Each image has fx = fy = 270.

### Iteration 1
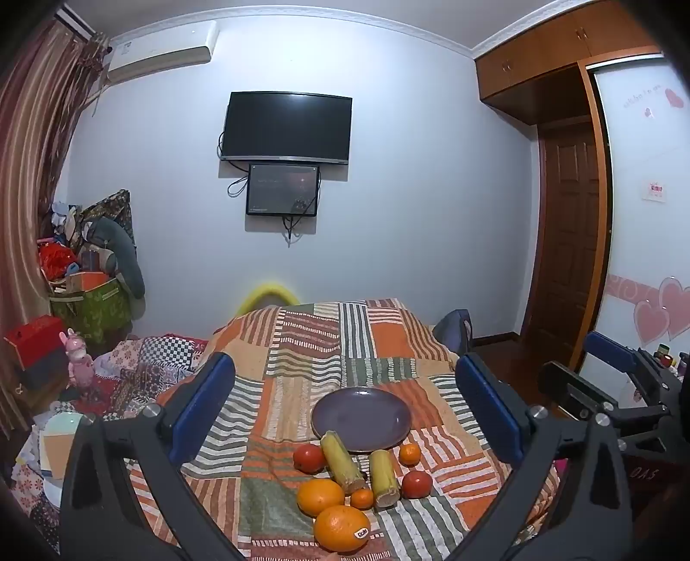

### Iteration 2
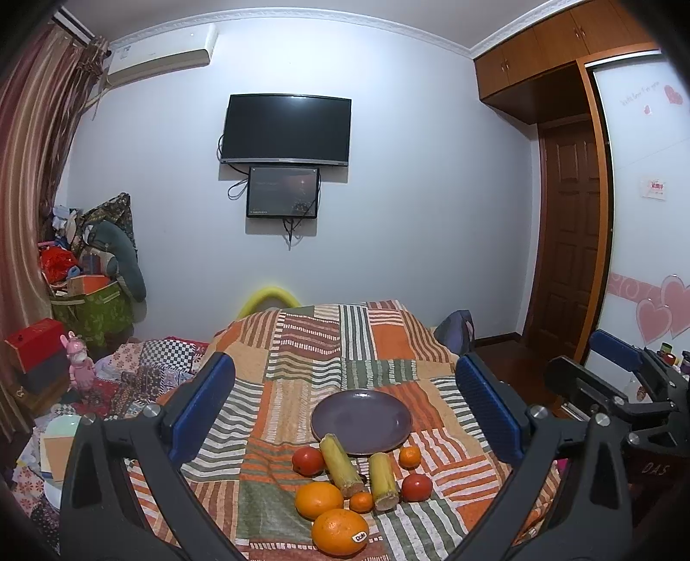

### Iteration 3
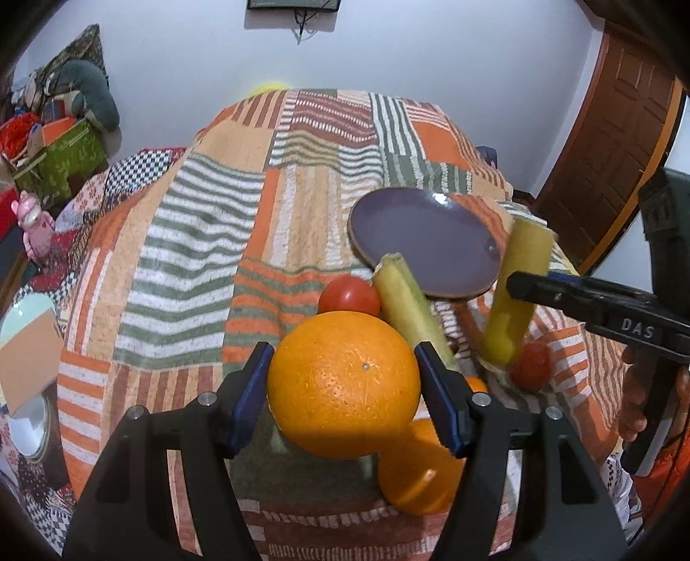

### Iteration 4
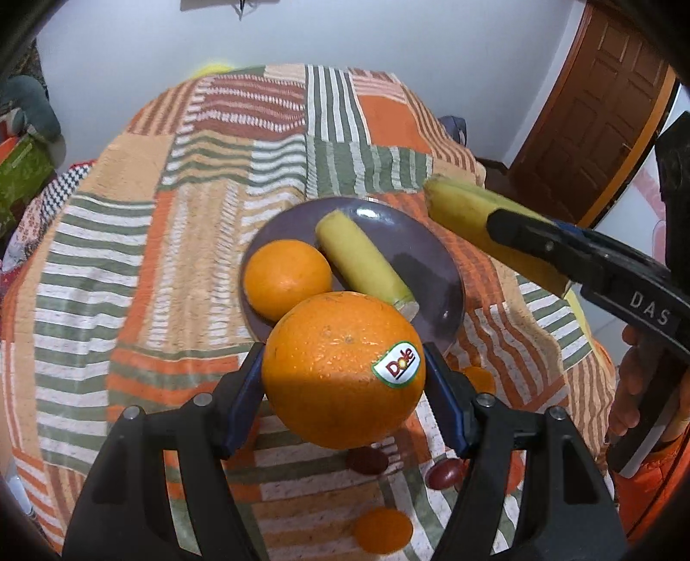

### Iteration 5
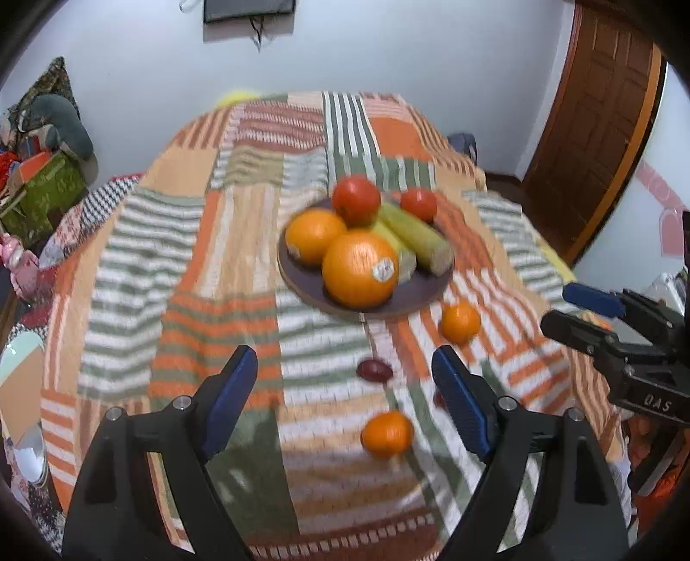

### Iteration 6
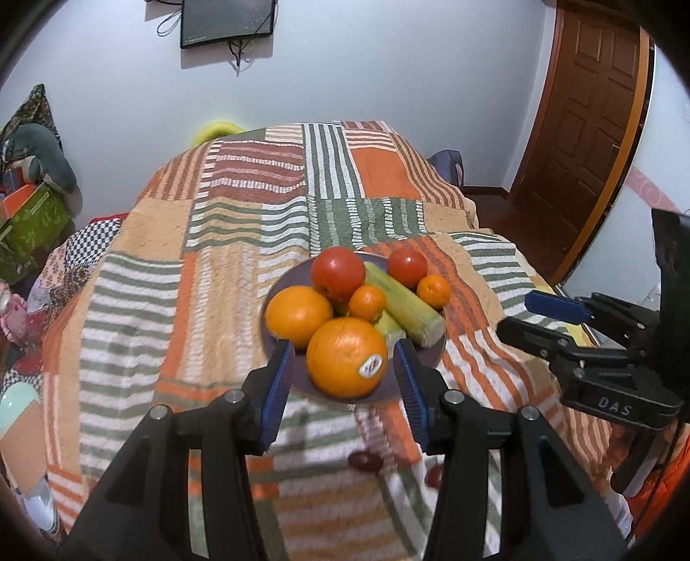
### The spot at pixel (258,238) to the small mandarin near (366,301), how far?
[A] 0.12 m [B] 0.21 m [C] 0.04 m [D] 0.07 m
B

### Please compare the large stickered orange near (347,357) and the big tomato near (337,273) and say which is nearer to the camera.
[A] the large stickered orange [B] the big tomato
A

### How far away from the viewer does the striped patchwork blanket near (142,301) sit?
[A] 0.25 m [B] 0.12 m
A

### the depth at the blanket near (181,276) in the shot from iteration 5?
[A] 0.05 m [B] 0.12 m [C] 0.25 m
C

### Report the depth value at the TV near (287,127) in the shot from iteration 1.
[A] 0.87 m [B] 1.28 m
B

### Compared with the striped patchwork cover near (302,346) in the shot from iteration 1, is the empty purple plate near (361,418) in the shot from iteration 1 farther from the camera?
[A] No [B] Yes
A

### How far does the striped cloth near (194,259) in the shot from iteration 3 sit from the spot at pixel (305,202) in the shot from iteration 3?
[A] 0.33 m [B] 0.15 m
B

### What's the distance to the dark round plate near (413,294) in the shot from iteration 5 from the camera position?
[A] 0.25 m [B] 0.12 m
A

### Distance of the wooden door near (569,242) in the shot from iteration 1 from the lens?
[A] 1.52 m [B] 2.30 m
A

